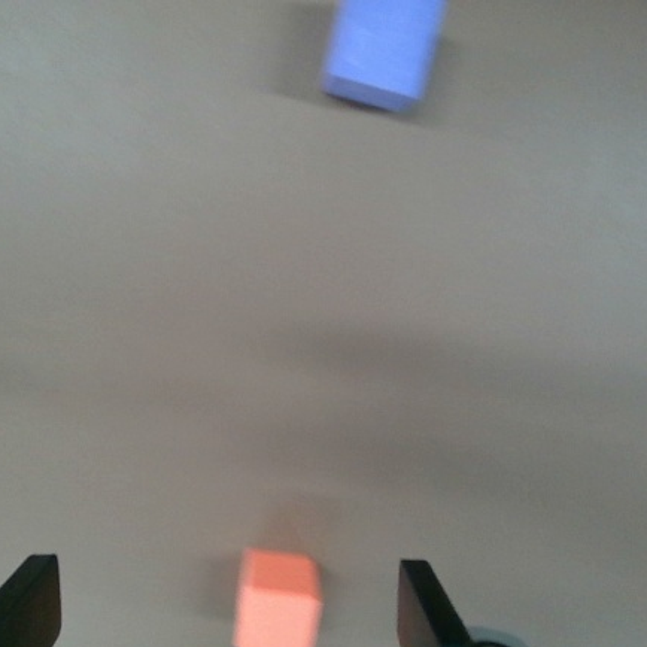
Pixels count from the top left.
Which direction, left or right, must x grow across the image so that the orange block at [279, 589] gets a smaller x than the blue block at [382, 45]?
Right.
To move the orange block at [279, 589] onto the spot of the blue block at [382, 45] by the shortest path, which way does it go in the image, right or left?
Right.
